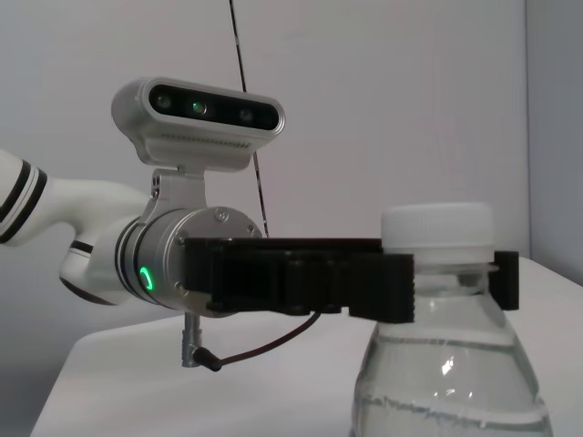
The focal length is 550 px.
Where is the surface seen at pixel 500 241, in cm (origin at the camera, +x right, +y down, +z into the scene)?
(28.7, 3.1, 78.4)

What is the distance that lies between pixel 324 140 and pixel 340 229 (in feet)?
0.40

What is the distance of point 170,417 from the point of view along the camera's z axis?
0.50 m

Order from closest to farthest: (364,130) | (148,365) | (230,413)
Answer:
1. (230,413)
2. (148,365)
3. (364,130)

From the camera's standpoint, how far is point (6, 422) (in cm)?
71.0

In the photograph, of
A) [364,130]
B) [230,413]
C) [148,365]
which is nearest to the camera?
[230,413]

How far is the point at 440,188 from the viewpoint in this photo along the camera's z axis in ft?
2.44

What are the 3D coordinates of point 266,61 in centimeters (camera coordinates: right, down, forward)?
(-3.7, -19.0, 66.1)

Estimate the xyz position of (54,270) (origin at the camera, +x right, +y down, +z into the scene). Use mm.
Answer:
(-293, 61, 670)

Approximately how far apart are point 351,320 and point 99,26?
1.433 feet

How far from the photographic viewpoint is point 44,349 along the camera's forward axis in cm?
69.6

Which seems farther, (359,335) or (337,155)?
(337,155)

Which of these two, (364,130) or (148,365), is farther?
(364,130)

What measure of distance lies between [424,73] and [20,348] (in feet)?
1.99

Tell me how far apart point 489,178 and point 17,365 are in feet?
2.15

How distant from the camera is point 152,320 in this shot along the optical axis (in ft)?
2.38

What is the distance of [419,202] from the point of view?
0.74m

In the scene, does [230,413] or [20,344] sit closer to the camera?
[230,413]

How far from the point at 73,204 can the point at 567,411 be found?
404 millimetres

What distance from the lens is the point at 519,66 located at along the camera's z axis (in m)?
0.72

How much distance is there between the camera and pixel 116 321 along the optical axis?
712 millimetres

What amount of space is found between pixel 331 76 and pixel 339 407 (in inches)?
15.45

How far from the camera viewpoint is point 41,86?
62.0 centimetres
